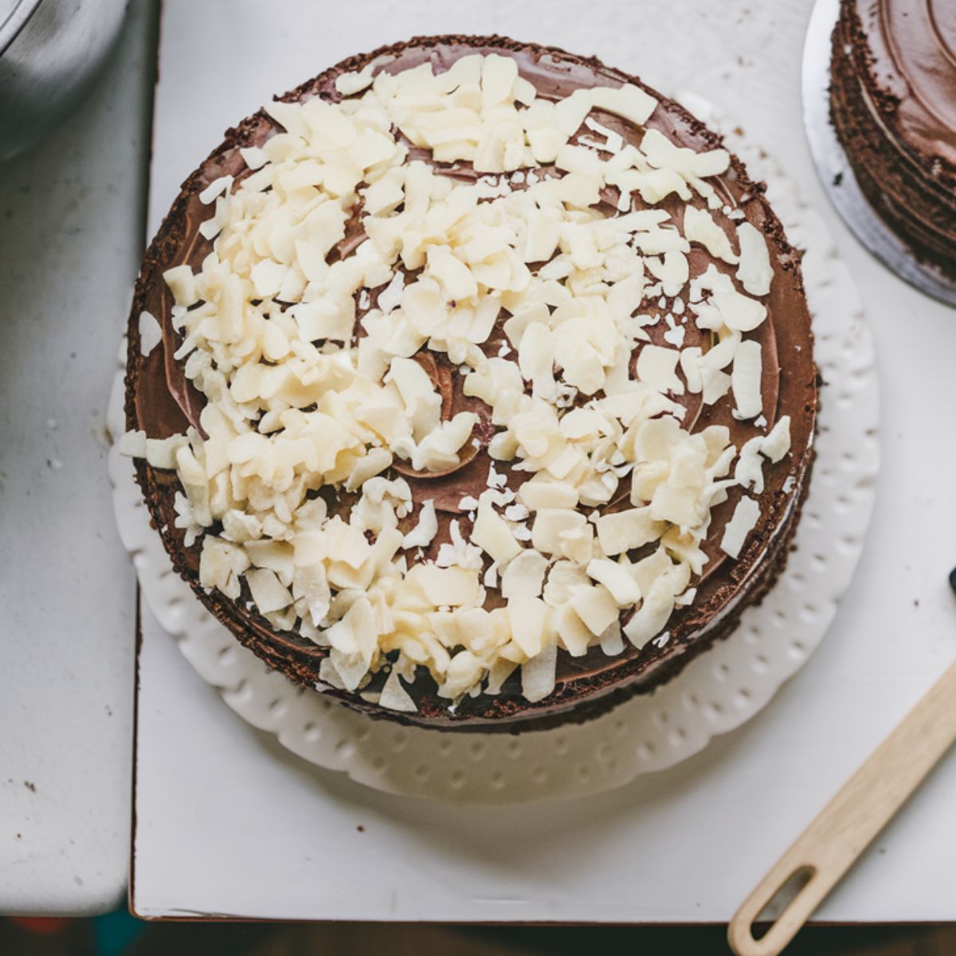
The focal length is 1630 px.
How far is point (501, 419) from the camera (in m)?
0.469
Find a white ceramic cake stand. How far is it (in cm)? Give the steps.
Pixel: (631, 721)
Edges: (281, 744), (878, 463)
Size in the image = sqrt((878 - 281)**2 + (744 - 463)**2) = 660 px
True size ~ 22.0 cm
Distance from the camera = focal length * true size / size in the image = 1630 * 22.0 / 660 = 54.3 cm
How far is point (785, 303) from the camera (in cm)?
48.4
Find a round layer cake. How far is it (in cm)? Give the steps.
Pixel: (470, 385)
Edges: (193, 175), (752, 601)
Size in the image = sqrt((752 - 193)**2 + (601 - 175)**2) = 703 px
True size ~ 20.3 cm
Distance from the camera = focal length * true size / size in the image = 1630 * 20.3 / 703 = 47.1 cm
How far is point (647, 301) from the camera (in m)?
0.473
